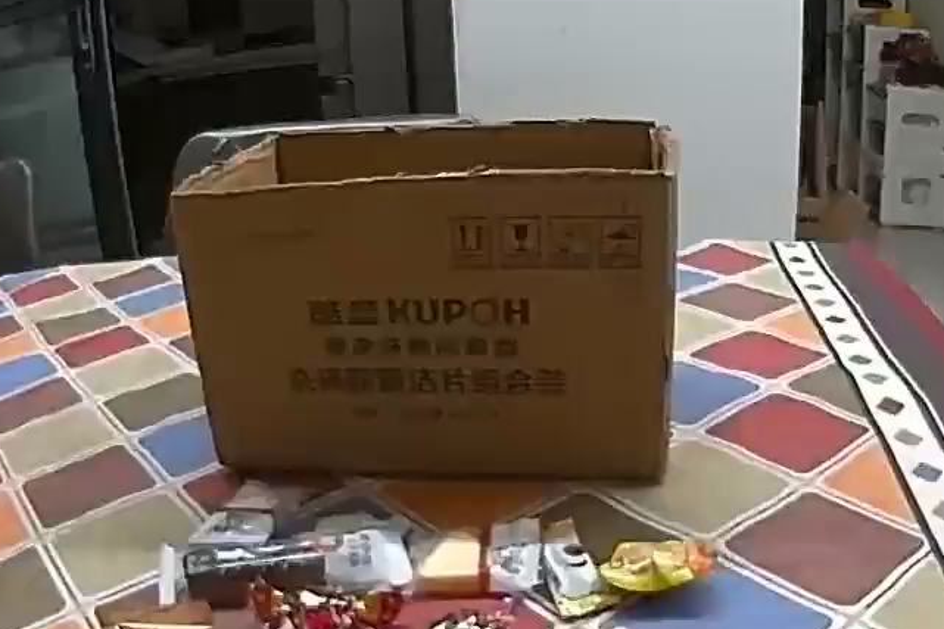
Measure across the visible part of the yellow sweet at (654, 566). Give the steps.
Physical size: about 4.5 cm
Endpoints: (597, 569), (711, 565)
Size in pixels = sqrt((711 - 597)^2 + (569 - 565)^2) = 114 px
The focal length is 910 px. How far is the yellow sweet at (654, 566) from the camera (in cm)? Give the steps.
Distance from the camera = focal length * physical size / size in pixels = 910 * 4.5 / 114 = 35.9 cm
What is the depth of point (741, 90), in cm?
145.2
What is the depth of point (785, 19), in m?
1.39
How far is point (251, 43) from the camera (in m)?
3.38
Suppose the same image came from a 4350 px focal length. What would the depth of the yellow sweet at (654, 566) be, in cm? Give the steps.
Distance from the camera = focal length * physical size / size in pixels = 4350 * 4.5 / 114 = 171.7 cm
